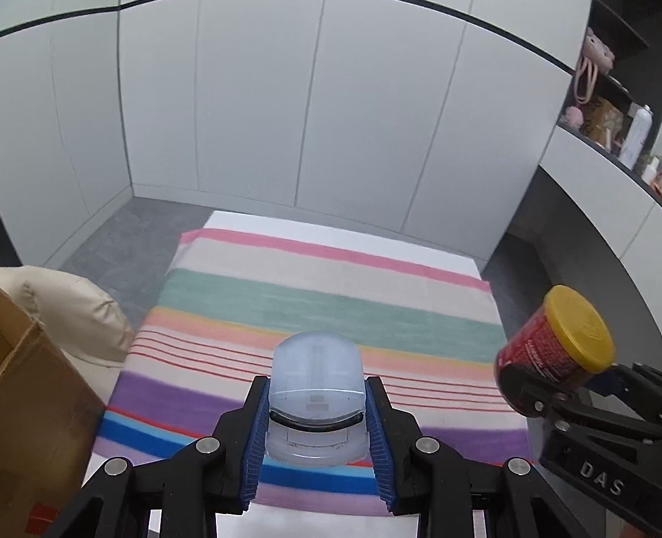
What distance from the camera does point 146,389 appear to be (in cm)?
30.1

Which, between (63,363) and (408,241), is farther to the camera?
(408,241)

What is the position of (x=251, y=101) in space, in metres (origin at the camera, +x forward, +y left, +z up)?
(1.063, 0.294, 0.655)

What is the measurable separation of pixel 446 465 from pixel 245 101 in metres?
1.274

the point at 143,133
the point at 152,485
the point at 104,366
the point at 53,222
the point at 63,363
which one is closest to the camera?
the point at 152,485

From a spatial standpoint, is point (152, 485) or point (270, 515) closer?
point (152, 485)

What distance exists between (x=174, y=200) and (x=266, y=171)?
1.759ft

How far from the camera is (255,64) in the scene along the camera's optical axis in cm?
96.0

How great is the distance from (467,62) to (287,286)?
0.990m

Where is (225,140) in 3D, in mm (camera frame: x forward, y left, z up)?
(1180, 426, 546)

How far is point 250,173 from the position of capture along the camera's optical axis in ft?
4.165

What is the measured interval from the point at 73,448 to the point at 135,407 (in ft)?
0.309

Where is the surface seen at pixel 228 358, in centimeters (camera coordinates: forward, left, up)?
(35.8, 12.5, -10.8)

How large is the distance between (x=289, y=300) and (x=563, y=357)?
37.2 cm

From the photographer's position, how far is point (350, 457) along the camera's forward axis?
0.100 metres

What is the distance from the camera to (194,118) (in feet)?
3.687

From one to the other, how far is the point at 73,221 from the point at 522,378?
59.89 inches

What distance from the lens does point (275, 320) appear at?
41.6cm

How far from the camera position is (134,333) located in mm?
371

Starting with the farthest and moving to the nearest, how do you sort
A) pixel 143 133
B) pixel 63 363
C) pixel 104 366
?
pixel 143 133 → pixel 104 366 → pixel 63 363

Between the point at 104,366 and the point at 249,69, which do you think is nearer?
the point at 104,366

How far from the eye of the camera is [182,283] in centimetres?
43.5

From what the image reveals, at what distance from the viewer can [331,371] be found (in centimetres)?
11.1
